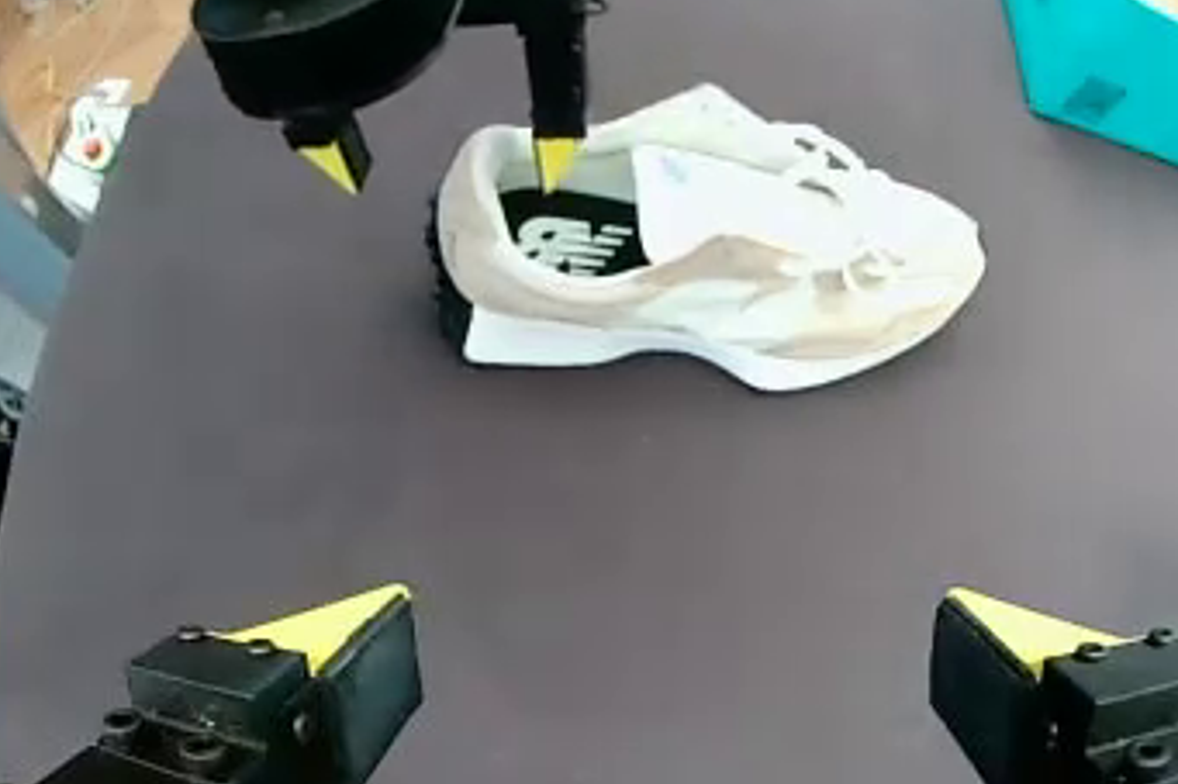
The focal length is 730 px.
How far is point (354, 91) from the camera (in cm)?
15.3
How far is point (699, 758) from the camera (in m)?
0.311
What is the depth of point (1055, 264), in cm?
44.9
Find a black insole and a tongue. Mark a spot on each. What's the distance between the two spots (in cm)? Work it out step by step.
Black insole: pixel (578, 233), depth ≈ 35.3 cm
Tongue: pixel (692, 198), depth ≈ 32.2 cm
Difference in the image plane ≈ 5.6 cm
Depth difference = 35.3 - 32.2 = 3.1 cm
Total distance = sqrt(difference in the image plane^2 + depth difference^2) = sqrt(5.6^2 + 3.1^2) = 6.4 cm
